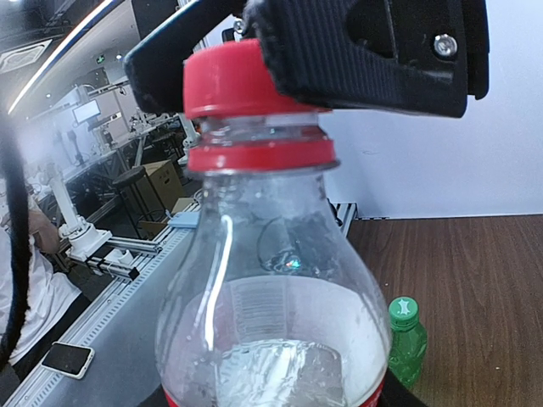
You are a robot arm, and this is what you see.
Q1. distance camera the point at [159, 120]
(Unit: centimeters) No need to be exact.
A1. 351 centimeters.

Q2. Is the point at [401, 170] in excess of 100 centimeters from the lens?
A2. No.

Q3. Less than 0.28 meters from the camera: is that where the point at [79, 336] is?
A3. No.

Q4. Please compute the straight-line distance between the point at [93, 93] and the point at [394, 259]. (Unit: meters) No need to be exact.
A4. 3.70 meters.

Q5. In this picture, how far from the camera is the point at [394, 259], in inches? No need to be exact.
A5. 20 inches.

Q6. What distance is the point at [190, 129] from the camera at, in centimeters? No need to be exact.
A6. 132 centimeters.

